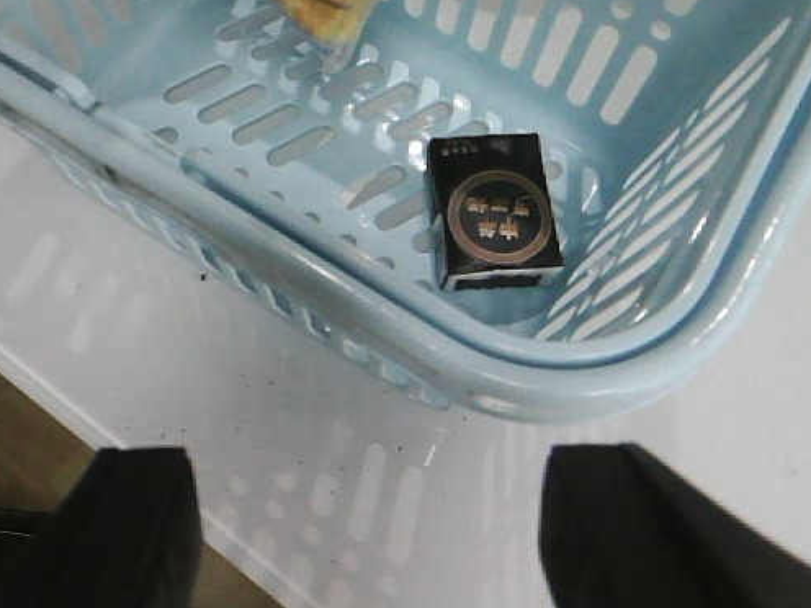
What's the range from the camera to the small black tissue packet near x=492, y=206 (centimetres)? 38.1 cm
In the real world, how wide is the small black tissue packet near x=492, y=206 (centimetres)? 5.6 cm
